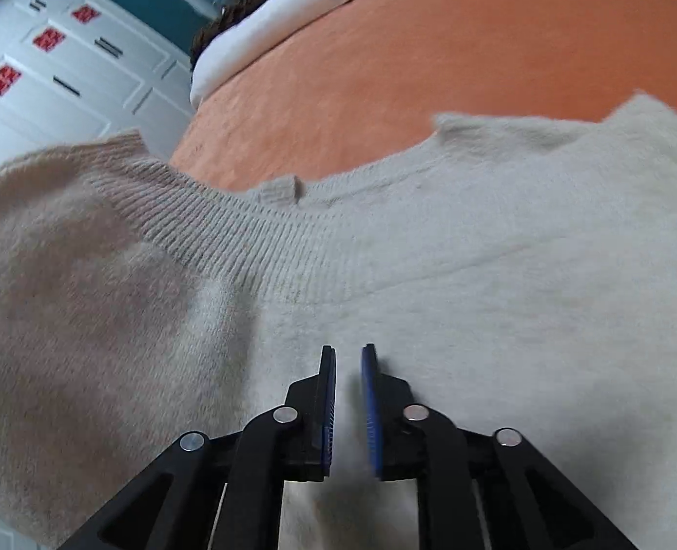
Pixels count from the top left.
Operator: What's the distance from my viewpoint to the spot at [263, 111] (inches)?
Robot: 17 inches, roughly.
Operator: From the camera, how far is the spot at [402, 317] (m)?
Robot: It's about 0.14 metres away.
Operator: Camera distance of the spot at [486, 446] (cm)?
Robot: Estimated at 6 centimetres.
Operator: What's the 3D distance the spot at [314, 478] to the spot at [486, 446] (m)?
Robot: Around 0.05 metres, point to point.
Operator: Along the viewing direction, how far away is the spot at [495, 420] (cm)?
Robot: The depth is 10 centimetres.
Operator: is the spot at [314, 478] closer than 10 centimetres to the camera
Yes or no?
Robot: Yes
